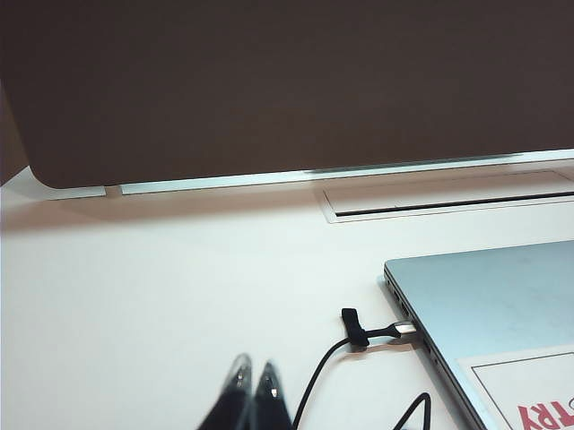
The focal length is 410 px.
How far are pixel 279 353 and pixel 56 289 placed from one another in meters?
0.247

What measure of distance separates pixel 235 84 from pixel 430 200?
316mm

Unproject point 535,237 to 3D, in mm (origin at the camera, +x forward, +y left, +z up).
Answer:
(470, -277, -25)

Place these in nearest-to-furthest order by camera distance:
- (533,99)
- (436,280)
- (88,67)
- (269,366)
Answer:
(269,366)
(436,280)
(88,67)
(533,99)

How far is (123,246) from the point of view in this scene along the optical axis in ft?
1.600

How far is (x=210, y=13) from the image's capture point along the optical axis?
0.507 metres

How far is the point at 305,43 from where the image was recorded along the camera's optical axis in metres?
0.541

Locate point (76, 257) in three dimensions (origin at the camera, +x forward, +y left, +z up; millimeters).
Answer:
(470, 250, -48)

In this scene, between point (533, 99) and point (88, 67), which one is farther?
point (533, 99)

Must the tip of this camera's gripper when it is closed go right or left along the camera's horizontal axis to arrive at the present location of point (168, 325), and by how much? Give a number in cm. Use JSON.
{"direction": "left", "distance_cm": 10.2}

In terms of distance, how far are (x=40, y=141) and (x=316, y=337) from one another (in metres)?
0.477

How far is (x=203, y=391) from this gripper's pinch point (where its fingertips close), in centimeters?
22.3

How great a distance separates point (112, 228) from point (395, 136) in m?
0.428

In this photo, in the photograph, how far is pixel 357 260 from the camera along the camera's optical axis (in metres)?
0.441

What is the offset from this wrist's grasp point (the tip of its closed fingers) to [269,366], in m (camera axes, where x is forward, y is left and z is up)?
(0.216, 0.010, -0.077)

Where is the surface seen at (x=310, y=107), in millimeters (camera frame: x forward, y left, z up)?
(589, -23, 157)

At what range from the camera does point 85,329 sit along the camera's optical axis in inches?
14.09

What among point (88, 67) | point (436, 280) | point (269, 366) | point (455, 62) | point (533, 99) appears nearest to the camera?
point (269, 366)

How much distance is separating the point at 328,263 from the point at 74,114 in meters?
0.399

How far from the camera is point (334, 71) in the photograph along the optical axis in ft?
1.855

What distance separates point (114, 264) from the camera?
1.484 feet

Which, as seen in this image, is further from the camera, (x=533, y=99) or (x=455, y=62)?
(x=533, y=99)

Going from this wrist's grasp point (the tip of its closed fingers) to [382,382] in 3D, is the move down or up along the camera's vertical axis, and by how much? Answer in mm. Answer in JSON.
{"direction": "down", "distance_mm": 82}

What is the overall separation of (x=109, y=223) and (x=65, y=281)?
0.438ft

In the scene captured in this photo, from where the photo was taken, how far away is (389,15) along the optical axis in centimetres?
53.6

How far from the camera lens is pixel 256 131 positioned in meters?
0.597

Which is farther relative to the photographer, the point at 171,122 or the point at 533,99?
the point at 533,99
